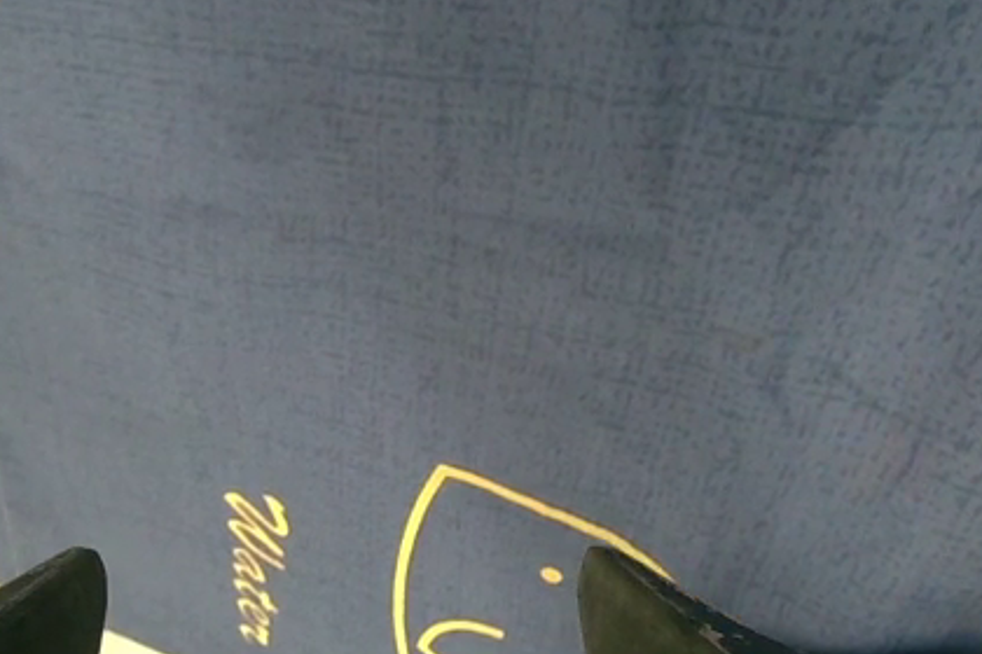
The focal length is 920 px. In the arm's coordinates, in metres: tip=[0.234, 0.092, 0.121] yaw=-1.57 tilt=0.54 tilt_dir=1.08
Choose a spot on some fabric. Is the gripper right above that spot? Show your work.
Fabric: pixel (391, 239)
Spot straight below the gripper: (543, 295)
Offset right in the image ≈ -0.041 m
Offset up in the image ≈ 0.006 m
Image right, in the arm's axes = (cos(yaw), sin(yaw)) = (cos(-1.57), sin(-1.57)) = (0.001, -1.000)
Image up, in the arm's axes = (-sin(yaw), cos(yaw)) = (1.000, 0.001)
Move = offset right × image right + offset up × image up = -0.041 × (0.001, -1.000) + 0.006 × (1.000, 0.001) = (0.006, 0.041) m
New position = tip + move = (0.234, 0.092) + (0.006, 0.041) = (0.240, 0.133) m
Distance to move = √(0.006² + 0.041²) = 0.041 m
Lined up (within 0.02 m)? 0.041 ≥ 0.02, so no
